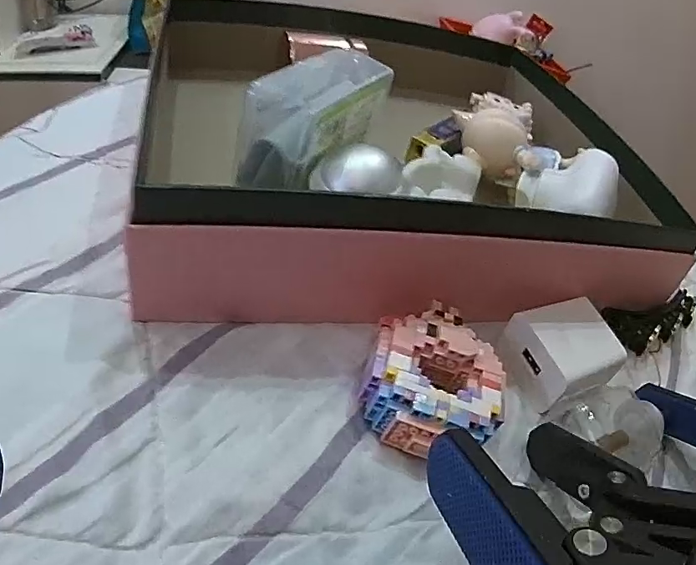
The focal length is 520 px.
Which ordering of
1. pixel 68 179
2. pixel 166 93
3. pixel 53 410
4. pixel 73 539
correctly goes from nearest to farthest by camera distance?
pixel 73 539
pixel 53 410
pixel 68 179
pixel 166 93

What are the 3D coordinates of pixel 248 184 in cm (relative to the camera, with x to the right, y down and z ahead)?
(-4.4, -4.4, 22.8)

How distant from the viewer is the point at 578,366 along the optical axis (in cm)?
19.3

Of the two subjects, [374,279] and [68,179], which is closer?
[374,279]

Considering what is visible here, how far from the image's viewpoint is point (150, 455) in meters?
0.14

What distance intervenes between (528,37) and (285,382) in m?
1.42

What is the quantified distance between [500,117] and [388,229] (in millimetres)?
147

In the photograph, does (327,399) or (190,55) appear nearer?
(327,399)

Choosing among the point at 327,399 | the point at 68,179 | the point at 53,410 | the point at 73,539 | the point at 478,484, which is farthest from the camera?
the point at 68,179

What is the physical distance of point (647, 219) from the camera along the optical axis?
269 mm

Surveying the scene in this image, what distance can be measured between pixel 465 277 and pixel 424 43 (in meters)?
0.24

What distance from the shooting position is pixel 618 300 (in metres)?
0.24

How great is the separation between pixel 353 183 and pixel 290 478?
0.11 meters

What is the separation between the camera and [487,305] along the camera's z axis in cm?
21.5

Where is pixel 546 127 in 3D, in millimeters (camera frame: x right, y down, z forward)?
(155, -112, 355)

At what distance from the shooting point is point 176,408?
15.6 cm

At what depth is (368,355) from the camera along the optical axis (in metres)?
0.19

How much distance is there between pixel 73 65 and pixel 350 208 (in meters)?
1.04

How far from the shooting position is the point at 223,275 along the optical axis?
0.561 feet

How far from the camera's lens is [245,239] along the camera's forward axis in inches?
6.40

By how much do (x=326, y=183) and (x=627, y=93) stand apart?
5.582ft

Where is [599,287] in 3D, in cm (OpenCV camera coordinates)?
(12.3, 0.2, 22.8)

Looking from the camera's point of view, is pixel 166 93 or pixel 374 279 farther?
pixel 166 93
